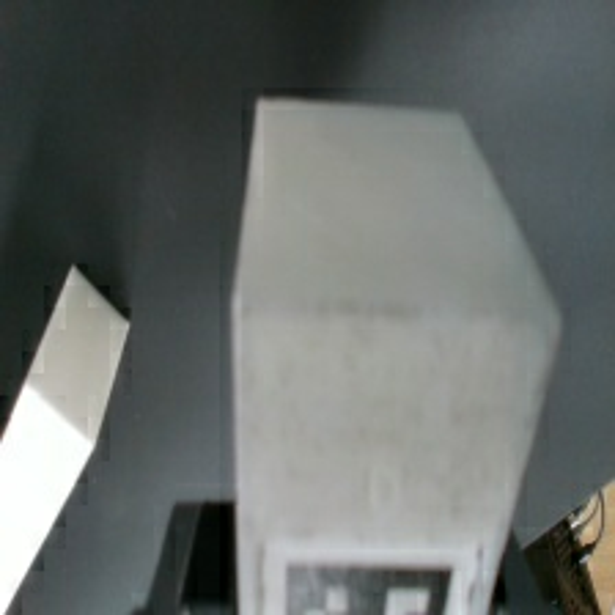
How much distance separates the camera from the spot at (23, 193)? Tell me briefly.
Roughly 5.2 inches.
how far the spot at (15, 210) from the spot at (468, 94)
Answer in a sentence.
I get 5.4 inches.
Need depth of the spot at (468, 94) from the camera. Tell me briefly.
Around 4.7 inches.
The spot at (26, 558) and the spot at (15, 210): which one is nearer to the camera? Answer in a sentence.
The spot at (15, 210) is closer to the camera.
